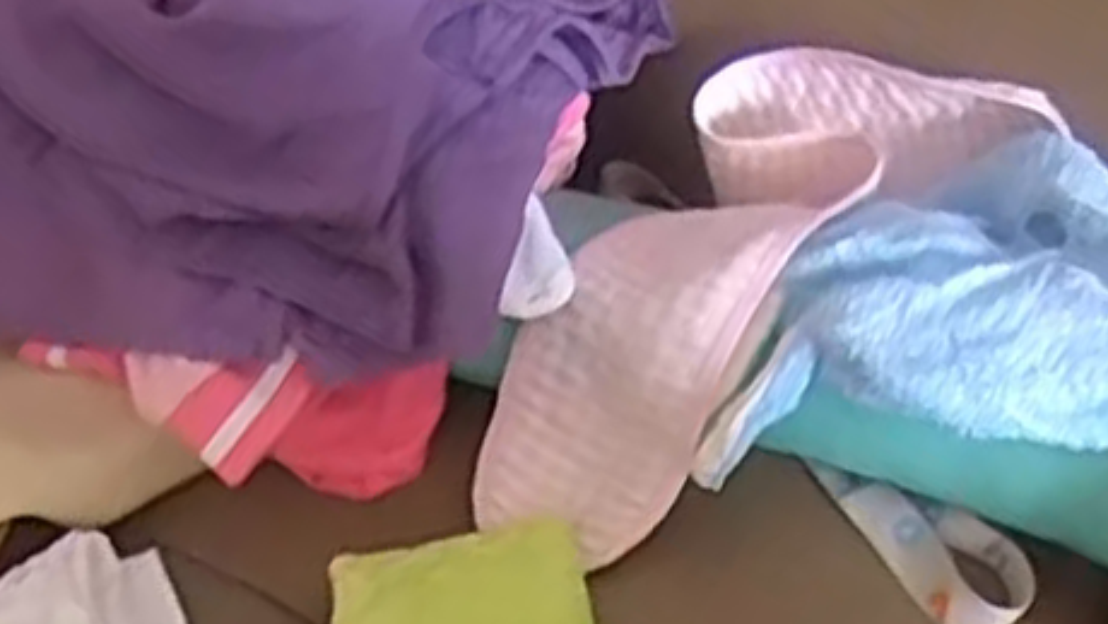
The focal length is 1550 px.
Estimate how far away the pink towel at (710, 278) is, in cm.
67.3
